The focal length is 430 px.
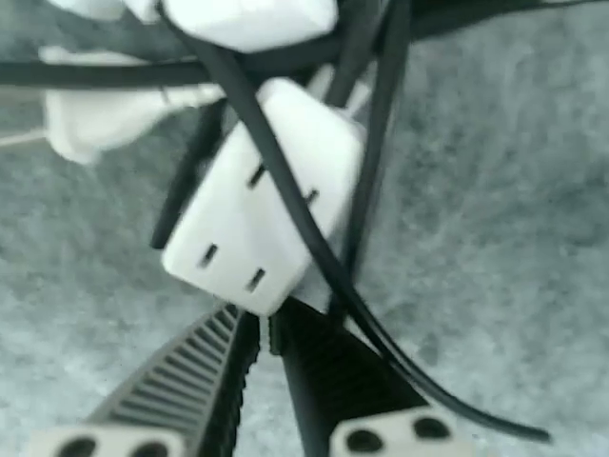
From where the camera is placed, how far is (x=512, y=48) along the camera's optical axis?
94mm

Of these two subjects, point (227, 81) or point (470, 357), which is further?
point (470, 357)

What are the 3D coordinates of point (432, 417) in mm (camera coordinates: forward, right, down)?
(74, 23, 33)

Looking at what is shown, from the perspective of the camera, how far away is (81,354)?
0.440 ft

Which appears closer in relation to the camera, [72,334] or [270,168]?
[270,168]

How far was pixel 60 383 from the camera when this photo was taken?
137mm

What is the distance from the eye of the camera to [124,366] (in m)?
0.136

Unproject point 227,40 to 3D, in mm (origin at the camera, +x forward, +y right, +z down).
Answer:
(79, -13, -33)

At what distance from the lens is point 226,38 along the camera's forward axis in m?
0.078

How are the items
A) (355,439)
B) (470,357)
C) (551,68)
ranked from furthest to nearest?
(470,357), (551,68), (355,439)

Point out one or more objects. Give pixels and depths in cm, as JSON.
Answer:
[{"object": "white outlet block", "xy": [262, 204], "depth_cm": 8.9}]

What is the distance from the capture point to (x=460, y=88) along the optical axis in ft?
0.320

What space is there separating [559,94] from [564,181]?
0.074 ft

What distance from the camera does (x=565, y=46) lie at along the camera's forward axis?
0.093 meters

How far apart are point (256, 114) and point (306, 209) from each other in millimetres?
21

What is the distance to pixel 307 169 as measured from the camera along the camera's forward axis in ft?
0.285

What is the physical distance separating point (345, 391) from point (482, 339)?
0.063 meters
